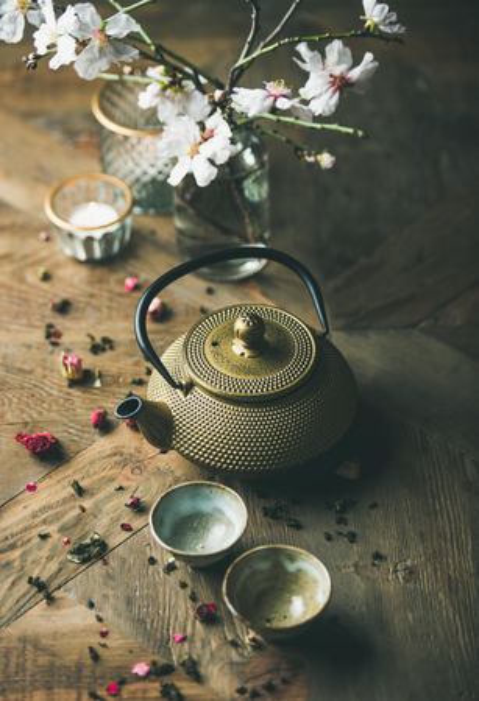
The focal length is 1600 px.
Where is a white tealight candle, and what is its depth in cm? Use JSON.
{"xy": [92, 215], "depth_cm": 131.0}
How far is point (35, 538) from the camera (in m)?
1.099
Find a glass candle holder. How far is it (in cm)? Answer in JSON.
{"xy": [133, 145], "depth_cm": 132.7}
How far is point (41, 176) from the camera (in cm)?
139.3
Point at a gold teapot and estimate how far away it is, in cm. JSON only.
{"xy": [244, 380], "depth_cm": 109.9}
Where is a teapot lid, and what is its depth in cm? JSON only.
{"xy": [250, 352], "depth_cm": 111.0}
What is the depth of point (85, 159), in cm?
140.7
